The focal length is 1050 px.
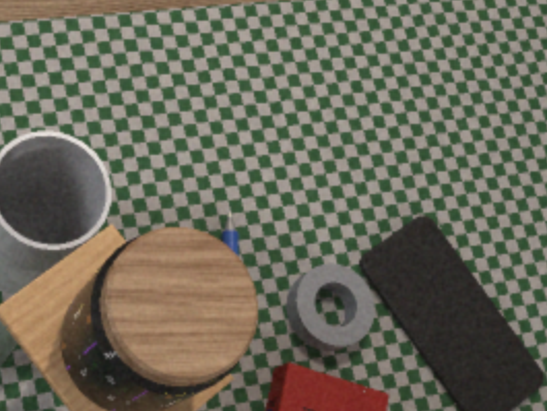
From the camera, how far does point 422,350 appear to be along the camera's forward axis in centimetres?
77.2

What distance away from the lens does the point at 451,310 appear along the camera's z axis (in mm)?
790

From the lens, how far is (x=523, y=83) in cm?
89.2

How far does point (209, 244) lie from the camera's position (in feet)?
1.615

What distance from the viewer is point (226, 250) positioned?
494mm

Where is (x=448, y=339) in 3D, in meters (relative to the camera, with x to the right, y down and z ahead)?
(0.125, 0.097, 0.782)

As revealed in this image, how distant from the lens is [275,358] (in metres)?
0.736

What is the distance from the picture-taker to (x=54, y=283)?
22.15 inches

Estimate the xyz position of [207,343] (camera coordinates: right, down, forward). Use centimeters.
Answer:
(-3.0, 6.3, 47.7)

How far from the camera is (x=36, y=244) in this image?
582mm

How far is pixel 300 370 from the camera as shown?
0.709 meters

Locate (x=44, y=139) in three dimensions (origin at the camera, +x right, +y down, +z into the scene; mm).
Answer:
(-135, -39, 610)
